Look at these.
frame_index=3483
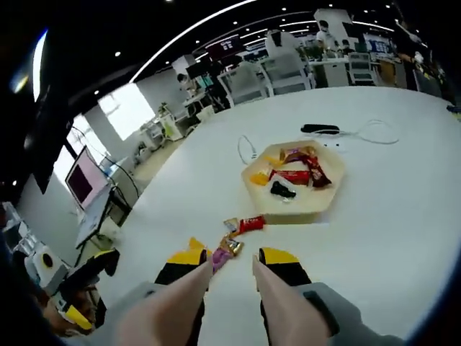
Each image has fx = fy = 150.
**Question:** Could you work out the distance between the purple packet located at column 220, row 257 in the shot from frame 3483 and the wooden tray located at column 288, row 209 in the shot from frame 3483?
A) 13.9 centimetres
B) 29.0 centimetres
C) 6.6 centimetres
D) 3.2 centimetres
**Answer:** A

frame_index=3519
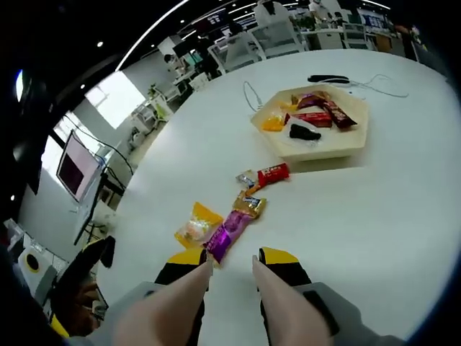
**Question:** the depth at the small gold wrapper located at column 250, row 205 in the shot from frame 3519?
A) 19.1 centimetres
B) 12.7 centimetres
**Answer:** A

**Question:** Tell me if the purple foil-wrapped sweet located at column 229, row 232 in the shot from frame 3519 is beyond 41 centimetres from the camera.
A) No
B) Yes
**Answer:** A

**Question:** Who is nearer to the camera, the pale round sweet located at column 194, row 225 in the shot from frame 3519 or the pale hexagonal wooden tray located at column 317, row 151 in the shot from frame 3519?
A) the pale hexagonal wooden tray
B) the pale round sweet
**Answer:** A

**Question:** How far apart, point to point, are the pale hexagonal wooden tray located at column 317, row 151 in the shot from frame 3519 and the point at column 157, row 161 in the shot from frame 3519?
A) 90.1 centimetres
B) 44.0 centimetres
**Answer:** B

